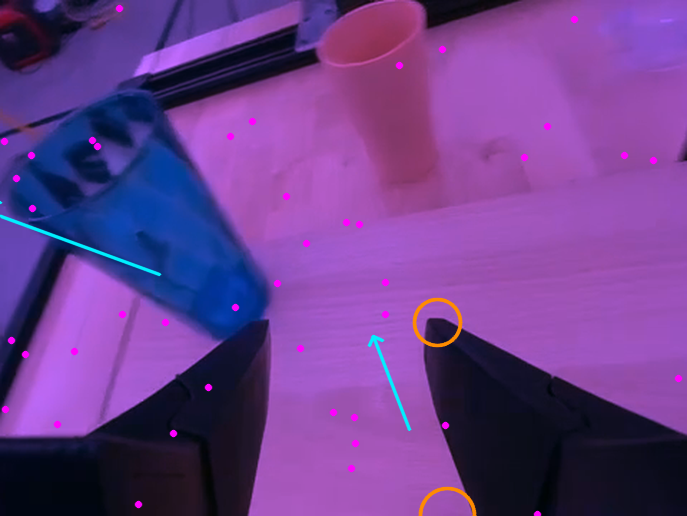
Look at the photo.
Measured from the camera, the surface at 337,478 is 24.8cm away.
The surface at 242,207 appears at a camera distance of 46.7cm.
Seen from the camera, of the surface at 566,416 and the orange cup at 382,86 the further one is the orange cup at 382,86.
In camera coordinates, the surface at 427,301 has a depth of 29.4cm.
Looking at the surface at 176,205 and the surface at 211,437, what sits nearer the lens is the surface at 211,437.
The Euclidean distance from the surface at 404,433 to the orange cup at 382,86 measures 23.0cm.
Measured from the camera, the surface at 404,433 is 25.2cm away.
